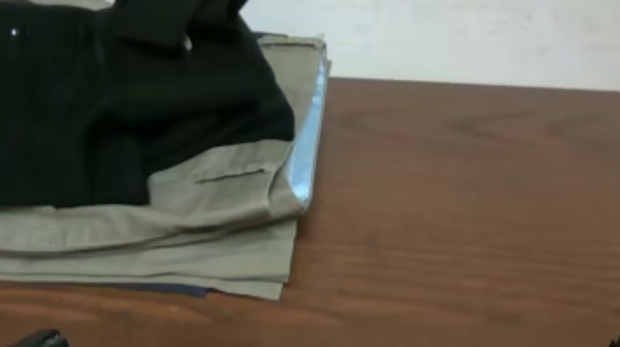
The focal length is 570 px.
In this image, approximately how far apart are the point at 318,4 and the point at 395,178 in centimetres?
21.2

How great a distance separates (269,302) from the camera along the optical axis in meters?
0.33

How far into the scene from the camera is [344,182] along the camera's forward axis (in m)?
0.44

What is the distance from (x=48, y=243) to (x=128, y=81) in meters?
0.10

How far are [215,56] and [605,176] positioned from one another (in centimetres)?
33.2

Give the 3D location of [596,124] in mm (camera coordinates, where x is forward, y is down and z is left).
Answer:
(546, -49, -285)

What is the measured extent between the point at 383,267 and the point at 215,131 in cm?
13.6

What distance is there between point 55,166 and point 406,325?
8.55 inches

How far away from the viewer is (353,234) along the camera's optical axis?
38.7cm

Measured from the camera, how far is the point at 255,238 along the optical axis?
0.34 m

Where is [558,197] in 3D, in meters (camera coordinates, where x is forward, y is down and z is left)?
(0.435, 0.019, -0.196)

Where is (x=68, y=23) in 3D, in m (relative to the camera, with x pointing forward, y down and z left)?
(0.376, -0.098, 0.156)

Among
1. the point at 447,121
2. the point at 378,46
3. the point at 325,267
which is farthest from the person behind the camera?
the point at 378,46

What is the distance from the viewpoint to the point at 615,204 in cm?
43.0

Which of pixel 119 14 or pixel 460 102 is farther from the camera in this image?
pixel 460 102

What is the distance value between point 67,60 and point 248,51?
0.12 m

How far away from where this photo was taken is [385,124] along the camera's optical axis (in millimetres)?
522

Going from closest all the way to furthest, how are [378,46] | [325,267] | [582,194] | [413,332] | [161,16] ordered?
[413,332]
[325,267]
[161,16]
[582,194]
[378,46]

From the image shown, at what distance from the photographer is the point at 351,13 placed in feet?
1.84

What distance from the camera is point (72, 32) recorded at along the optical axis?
14.68 inches

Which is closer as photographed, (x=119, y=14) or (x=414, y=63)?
(x=119, y=14)

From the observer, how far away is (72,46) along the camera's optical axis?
36.6cm
